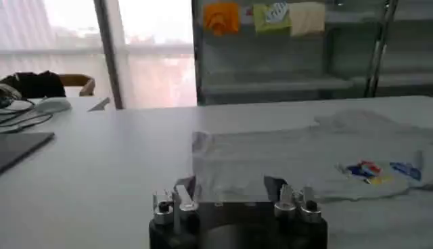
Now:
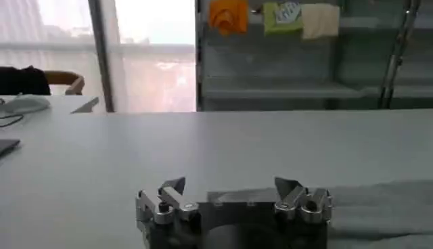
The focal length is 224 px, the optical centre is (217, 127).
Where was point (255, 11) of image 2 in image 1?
[246, 12]
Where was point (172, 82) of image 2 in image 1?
[175, 80]
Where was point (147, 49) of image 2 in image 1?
[151, 50]
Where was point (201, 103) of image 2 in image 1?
[201, 97]
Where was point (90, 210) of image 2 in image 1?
[110, 176]
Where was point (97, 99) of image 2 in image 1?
[108, 98]
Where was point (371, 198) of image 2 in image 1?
[308, 165]
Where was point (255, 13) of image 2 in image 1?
[246, 14]
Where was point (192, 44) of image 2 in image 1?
[191, 44]
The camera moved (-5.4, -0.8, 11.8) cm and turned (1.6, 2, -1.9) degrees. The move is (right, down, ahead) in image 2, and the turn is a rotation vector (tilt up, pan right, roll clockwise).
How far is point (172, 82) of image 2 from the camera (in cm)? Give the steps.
In image 1: (175, 80)
Lens distortion: small
Without the rotation = (175, 80) rotated by (-1.6, -2, 1.9) degrees = (169, 85)
Disparity in x = 169 - 172 = -3 px, too small to triangulate
Depth by eye ~ 170.9 cm
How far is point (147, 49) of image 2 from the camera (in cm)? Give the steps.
In image 1: (151, 50)
Lens distortion: small
Without the rotation = (151, 50) rotated by (-1.6, -2, 1.9) degrees = (146, 54)
Disparity in y = 54 - 49 = 5 px, too small to triangulate
Depth by eye ~ 162.2 cm
